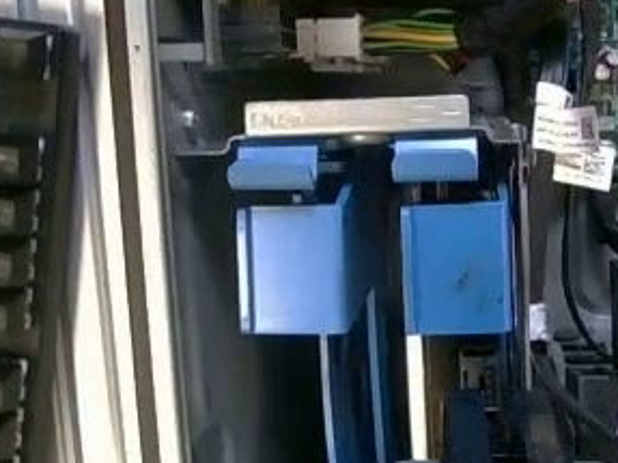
Measured from the camera, the surface at (255, 37) is 0.183 metres away.
Measured from the camera, the disk near (459, 272) is 0.167 metres away.
Measured from the camera, the surface at (95, 438) is 0.376 metres away.
Measured from the camera, the surface at (9, 104) is 0.326 metres away.
Measured from the camera, the surface at (380, 227) is 0.203 metres away.
